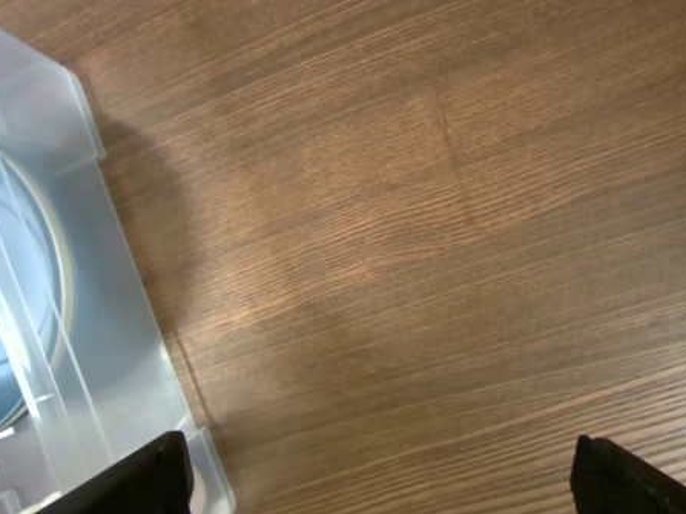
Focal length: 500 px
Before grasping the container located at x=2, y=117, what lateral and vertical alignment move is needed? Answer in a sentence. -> Lining up the fingers on the container located at x=2, y=117 means moving them 8.4 inches left and 1.5 inches up.
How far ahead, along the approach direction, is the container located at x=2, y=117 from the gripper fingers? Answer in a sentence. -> To be level with the container located at x=2, y=117, the gripper must still advance 8.0 inches.
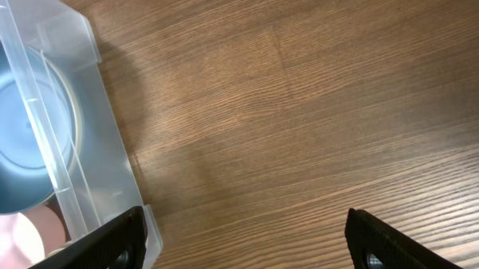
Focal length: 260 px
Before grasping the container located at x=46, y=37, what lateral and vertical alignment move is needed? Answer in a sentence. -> Lining up the fingers on the container located at x=46, y=37 means moving them 8.4 inches left and 1.7 inches up.
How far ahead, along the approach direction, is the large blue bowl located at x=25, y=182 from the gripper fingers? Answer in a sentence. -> To be level with the large blue bowl located at x=25, y=182, the gripper must still advance 7.6 inches.
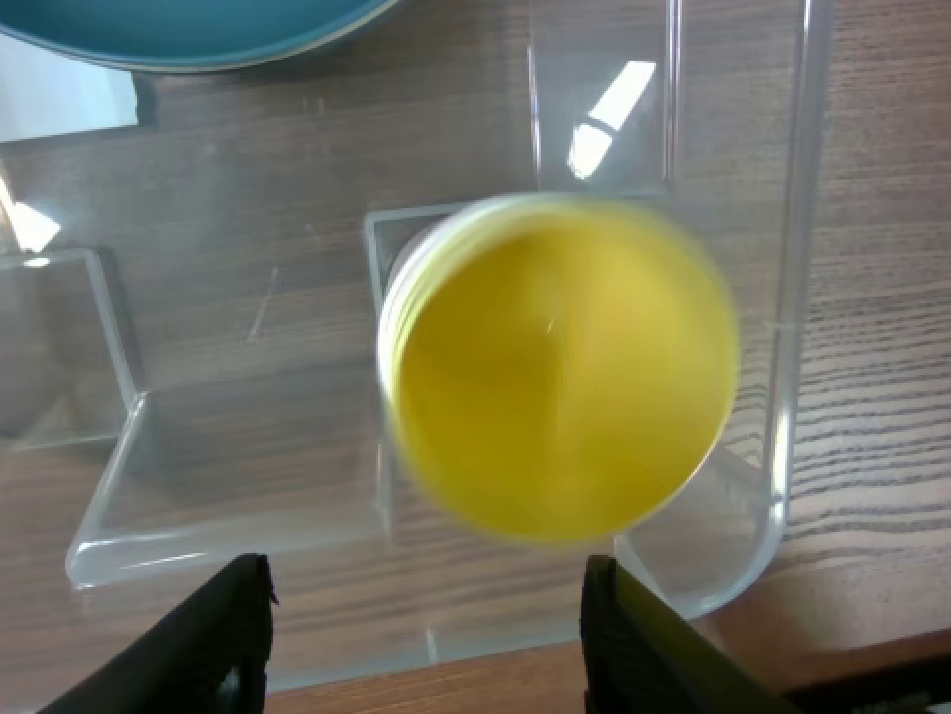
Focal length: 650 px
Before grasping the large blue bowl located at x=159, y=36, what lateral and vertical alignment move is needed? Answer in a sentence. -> Lining up the fingers on the large blue bowl located at x=159, y=36 means moving them 2.9 inches left and 2.9 inches up.
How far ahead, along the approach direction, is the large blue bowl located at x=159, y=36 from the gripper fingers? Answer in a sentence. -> To be level with the large blue bowl located at x=159, y=36, the gripper must still advance 4.8 inches.
